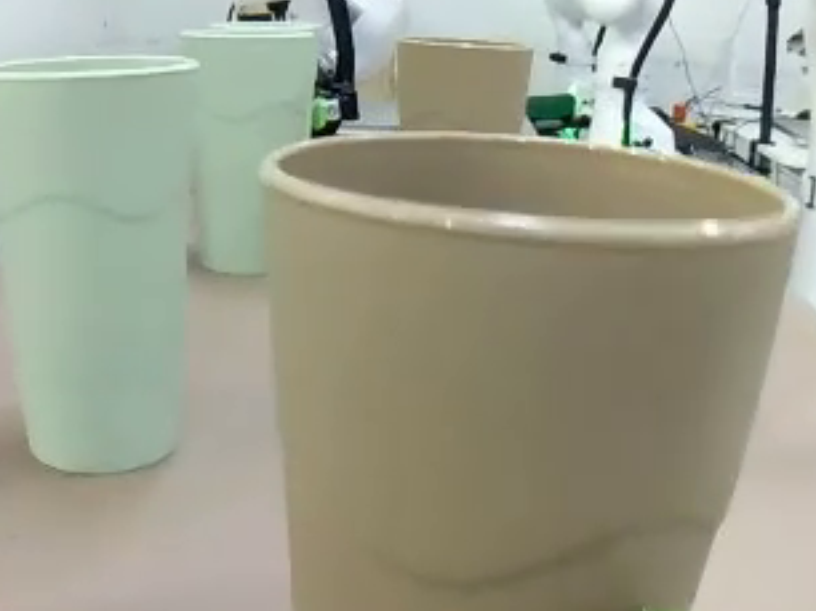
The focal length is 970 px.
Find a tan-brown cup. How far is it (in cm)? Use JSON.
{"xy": [526, 326], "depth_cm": 11.6}
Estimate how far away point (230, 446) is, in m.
0.411
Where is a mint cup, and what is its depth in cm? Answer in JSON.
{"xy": [84, 134], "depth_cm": 32.7}
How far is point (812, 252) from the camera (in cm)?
89.1
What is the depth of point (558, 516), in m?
0.127
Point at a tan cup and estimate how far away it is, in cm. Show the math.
Position in the image: (457, 81)
Edges: (398, 86), (529, 86)
Size in the image = 529 - 398 = 131 px
Real size ≈ 8.1 cm
Depth = focal length · real size / size in the image = 970 · 8.1 / 131 = 60.0 cm
